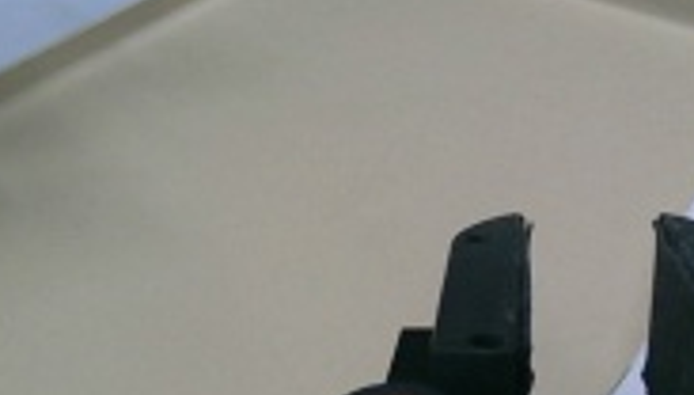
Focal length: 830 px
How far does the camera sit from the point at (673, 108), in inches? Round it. Depth: 9 in.
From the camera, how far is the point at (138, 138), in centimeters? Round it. 30 cm or so.
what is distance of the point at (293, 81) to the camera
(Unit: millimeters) It's about 301 mm away.
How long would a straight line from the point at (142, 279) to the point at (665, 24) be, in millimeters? Approximately 178 mm.
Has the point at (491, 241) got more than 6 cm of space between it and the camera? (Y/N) Y
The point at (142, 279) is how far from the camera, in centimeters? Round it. That's 24 cm.
